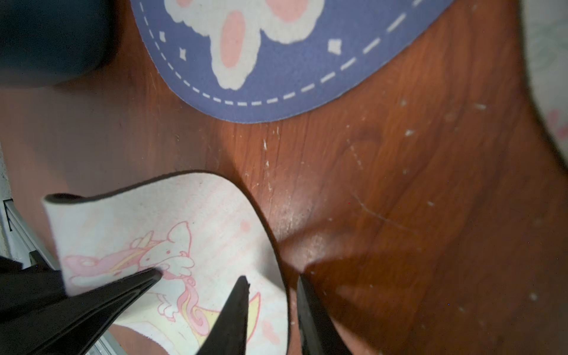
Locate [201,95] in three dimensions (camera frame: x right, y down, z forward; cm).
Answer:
(-3.7, -3.7, 10.1)

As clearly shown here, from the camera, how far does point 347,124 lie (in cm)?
7.1

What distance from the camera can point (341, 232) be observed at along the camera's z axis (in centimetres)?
7.9

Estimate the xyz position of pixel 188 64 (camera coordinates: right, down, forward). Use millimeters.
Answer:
(-44, -53, 102)

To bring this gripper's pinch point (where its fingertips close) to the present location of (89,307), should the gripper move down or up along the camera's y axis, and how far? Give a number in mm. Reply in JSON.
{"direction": "down", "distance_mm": 27}

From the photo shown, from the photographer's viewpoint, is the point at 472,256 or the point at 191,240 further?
the point at 191,240

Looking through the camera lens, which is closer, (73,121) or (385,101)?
(385,101)

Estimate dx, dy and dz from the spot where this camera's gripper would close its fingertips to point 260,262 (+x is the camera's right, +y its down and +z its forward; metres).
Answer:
(-0.008, -0.009, 0.007)

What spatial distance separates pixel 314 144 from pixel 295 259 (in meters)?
0.050

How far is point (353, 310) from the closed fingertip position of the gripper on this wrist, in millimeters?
34

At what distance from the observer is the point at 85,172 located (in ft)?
0.648

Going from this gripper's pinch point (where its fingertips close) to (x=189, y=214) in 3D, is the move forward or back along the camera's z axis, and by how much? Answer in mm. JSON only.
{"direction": "forward", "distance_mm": 25}

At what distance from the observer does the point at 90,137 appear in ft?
0.584

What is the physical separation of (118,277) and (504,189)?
7.74 inches

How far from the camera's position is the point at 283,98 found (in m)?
0.080

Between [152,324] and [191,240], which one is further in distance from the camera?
[152,324]

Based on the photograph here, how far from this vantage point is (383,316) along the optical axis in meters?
0.077

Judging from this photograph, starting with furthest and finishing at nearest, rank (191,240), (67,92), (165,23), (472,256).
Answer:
(67,92) > (191,240) > (165,23) > (472,256)

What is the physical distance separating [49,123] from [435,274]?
359 mm

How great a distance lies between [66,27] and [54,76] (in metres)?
0.036

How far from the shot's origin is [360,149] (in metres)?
0.070

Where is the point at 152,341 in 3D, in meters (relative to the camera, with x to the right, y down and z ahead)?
(-0.118, 0.151, 0.192)

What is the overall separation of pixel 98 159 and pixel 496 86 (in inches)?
9.76

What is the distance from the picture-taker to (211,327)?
0.135 m

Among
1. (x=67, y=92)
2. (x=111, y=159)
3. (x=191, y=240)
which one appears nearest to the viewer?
(x=191, y=240)

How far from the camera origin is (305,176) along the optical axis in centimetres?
8.2

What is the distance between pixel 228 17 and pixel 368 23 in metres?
0.058
